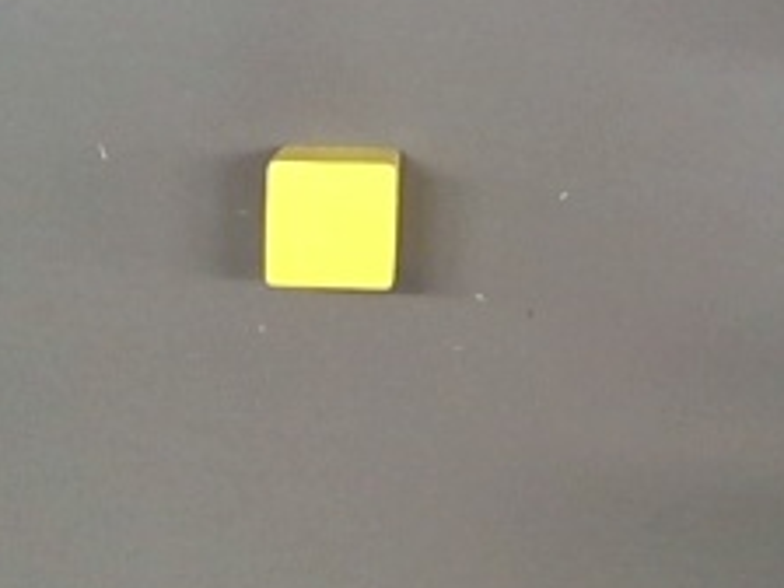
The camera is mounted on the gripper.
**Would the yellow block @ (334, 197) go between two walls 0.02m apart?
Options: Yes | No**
No

